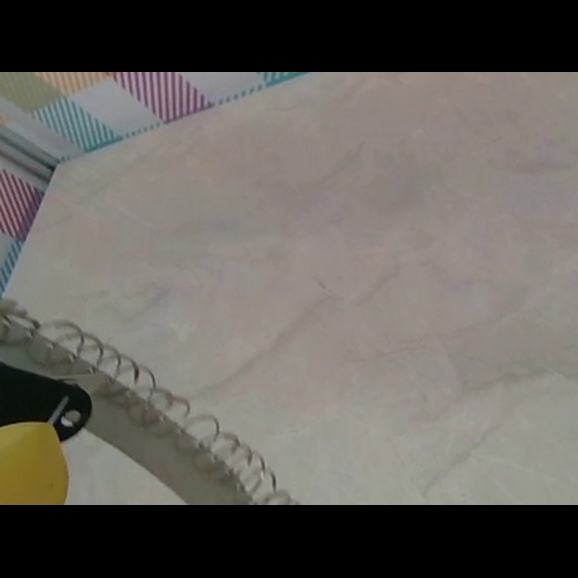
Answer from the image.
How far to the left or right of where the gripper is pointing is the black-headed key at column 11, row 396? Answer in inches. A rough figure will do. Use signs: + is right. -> -4
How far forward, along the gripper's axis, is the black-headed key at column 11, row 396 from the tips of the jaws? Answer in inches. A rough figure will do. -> 3
